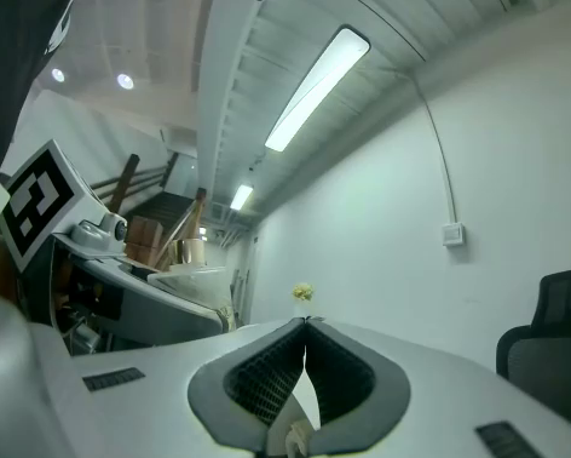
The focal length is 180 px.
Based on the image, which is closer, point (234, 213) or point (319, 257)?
point (319, 257)

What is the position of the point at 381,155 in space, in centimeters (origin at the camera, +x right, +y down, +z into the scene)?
(64.8, -50.0, 108.3)

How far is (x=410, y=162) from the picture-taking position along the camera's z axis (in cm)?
85.6

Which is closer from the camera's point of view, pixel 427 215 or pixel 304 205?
pixel 427 215

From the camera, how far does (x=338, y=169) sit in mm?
1551

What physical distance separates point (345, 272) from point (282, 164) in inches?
64.16

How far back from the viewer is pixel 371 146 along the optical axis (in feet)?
3.894

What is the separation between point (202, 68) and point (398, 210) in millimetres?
1689

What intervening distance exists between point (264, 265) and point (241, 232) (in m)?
1.242

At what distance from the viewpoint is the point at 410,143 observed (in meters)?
0.867

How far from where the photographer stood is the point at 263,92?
135.5 cm

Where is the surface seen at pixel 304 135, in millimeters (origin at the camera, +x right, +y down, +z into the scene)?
(181, -980, 1767)

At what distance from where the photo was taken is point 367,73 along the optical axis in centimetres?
101.8

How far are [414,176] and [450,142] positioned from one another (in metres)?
0.263

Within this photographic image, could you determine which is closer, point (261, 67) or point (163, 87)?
point (261, 67)

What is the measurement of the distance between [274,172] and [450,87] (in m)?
2.150

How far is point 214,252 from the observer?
380.4 centimetres

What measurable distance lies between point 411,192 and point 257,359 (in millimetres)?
1052

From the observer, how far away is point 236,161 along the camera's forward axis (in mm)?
2352

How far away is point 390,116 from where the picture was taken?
1.051m

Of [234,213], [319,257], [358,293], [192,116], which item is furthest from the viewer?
[234,213]

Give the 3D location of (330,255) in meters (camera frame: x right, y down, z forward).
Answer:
(0.351, 0.206, 1.392)

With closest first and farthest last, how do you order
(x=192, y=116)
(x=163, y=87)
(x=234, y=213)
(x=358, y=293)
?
1. (x=358, y=293)
2. (x=163, y=87)
3. (x=192, y=116)
4. (x=234, y=213)
